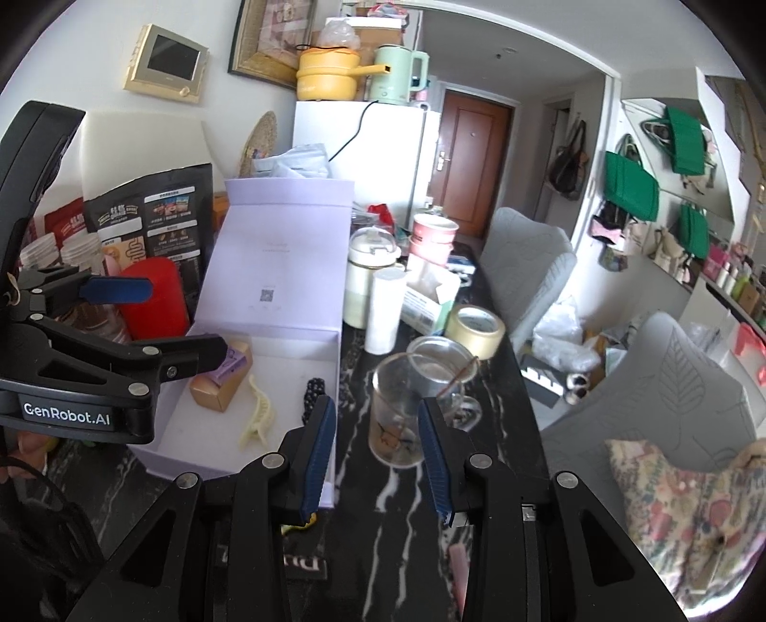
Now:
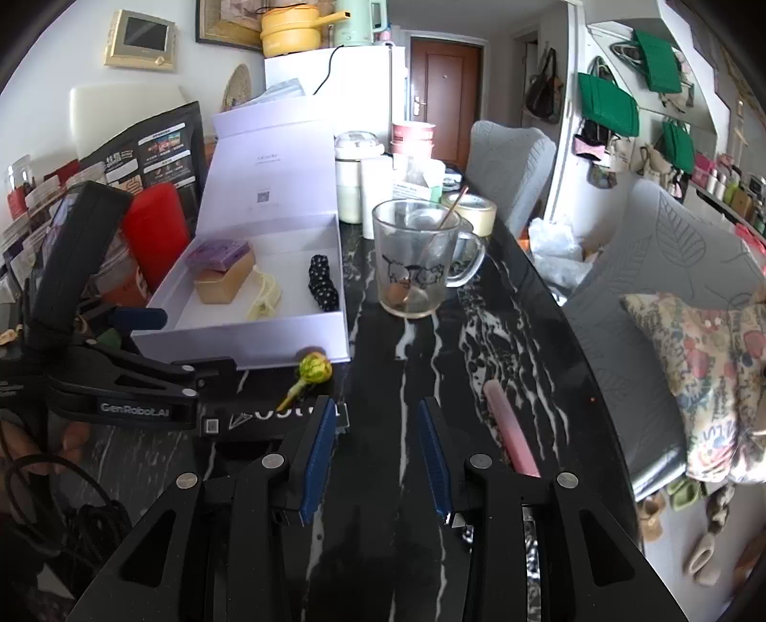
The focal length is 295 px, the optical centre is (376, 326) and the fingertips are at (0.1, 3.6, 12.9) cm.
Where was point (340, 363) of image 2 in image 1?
[323, 509]
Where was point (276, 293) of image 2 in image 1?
[269, 419]
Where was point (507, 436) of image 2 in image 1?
[458, 590]
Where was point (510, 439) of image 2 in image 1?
[459, 593]
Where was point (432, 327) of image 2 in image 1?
[415, 479]
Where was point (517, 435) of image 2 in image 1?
[467, 592]
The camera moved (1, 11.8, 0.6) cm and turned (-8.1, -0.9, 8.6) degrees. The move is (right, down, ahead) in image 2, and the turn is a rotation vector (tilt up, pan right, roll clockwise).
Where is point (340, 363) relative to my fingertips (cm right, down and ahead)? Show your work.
Match in image 1: (323, 509)
Lens distortion: too large to triangulate
Depth by eye ≈ 27.6 cm
Right of the camera = (x − centre x) × depth ÷ focal length = (340 − 376) × 27.6 ÷ 295 = -3.4 cm
Down from the camera = (y − centre y) × depth ÷ focal length = (363 − 326) × 27.6 ÷ 295 = 3.5 cm
From the fingertips = (right, down, depth) − fingertips = (-3.4, 3.5, 27.6) − (0.1, 3.6, 12.9) = (-3.5, -0.1, 14.7) cm
Would the fingertips close on that exact spot? no
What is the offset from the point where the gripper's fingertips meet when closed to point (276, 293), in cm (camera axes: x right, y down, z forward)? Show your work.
Match in image 1: (269, 419)
Lens distortion: too large to triangulate
Depth by eye ≈ 33.6 cm
Right of the camera ≈ -11.9 cm
Down from the camera ≈ -4.0 cm
From the fingertips = (right, down, depth) − fingertips = (-11.9, -4.0, 33.6) − (0.1, 3.6, 12.9) = (-12.0, -7.6, 20.7) cm
Would the fingertips close on that exact spot? no
